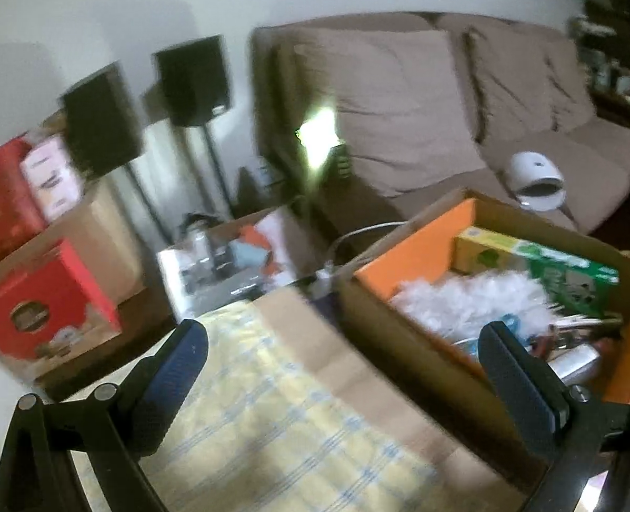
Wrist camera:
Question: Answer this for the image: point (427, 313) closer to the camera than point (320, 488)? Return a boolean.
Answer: false

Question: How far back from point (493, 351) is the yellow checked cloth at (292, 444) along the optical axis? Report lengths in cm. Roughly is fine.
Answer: 17

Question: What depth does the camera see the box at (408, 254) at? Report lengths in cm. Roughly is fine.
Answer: 38

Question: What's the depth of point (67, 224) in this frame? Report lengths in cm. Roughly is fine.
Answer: 53

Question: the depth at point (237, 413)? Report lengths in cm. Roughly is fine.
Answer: 30

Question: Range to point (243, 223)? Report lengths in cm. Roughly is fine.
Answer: 80

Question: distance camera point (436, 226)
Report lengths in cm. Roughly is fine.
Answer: 40

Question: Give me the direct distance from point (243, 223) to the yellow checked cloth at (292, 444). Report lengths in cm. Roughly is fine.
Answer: 61

